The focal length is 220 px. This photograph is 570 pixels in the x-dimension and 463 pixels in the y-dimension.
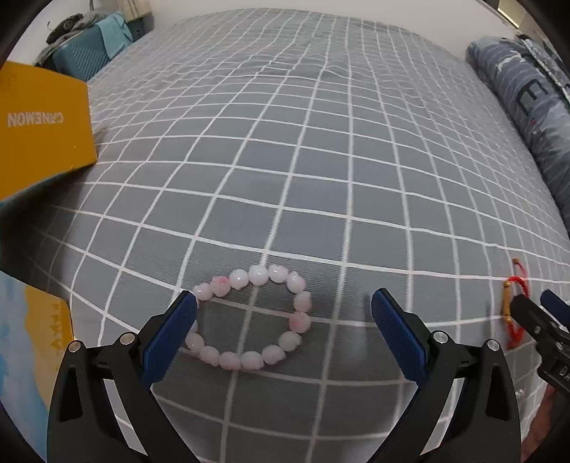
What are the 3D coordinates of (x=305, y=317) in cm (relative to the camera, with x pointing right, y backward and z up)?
(1.3, -11.8, -4.8)

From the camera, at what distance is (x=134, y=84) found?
1.024 feet

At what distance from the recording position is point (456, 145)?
0.23 meters

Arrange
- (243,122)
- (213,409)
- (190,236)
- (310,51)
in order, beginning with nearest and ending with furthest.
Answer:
1. (213,409)
2. (190,236)
3. (243,122)
4. (310,51)

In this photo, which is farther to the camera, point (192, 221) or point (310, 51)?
point (310, 51)

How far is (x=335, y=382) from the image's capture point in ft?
0.33

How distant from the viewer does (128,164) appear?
180mm

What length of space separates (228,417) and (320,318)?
81 mm

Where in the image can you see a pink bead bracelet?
(255,317)

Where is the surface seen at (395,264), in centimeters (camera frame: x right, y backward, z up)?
(7.7, -13.6, -2.1)

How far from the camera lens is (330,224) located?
5.93 inches

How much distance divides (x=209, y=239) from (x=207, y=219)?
0.02 metres

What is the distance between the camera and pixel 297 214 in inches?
6.09

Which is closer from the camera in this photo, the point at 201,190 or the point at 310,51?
the point at 201,190

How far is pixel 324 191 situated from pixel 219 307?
11.2cm

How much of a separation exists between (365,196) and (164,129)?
229 millimetres

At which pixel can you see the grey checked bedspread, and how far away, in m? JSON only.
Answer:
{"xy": [285, 150], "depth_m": 0.189}

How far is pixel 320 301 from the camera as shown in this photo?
12.4cm

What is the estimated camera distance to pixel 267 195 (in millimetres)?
162
